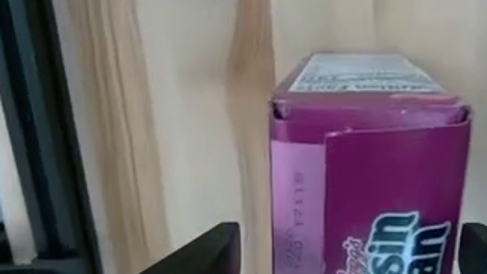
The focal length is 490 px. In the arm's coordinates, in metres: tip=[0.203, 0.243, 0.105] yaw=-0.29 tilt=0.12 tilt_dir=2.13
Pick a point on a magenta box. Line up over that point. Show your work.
Magenta box: at (369, 241)
Spot straight below the gripper: (357, 247)
Offset right in the picture ≈ 0.002 m
Offset up in the picture ≈ 0.006 m
Picture right, in the arm's axes = (cos(yaw), sin(yaw)) = (cos(-0.29), sin(-0.29)) = (0.958, -0.286)
Picture up, in the arm's axes = (-sin(yaw), cos(yaw)) = (0.286, 0.958)
Move = offset right × picture right + offset up × picture up = 0.002 × (0.958, -0.286) + 0.006 × (0.286, 0.958) = (0.004, 0.005) m
New position = tip + move = (0.203, 0.243) + (0.004, 0.005) = (0.207, 0.248) m
Length of the move = √(0.004² + 0.005²) = 0.006 m
Lined up already (within 0.02 m)? 0.006 < 0.02, so yes
